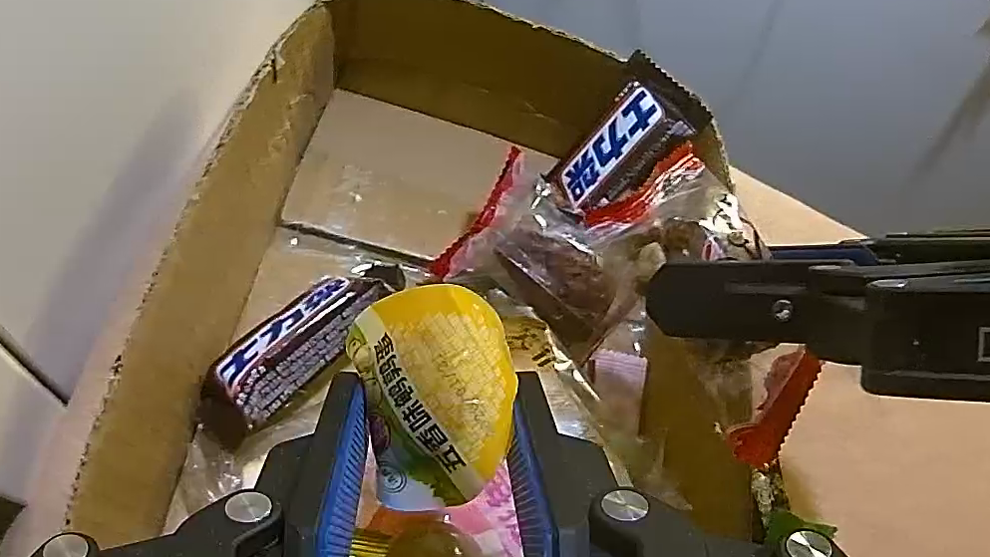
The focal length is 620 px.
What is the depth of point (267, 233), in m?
0.22
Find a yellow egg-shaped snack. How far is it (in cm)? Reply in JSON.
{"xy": [428, 351], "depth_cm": 10.3}
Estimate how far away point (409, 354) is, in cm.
10.4
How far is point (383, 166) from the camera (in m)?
0.25
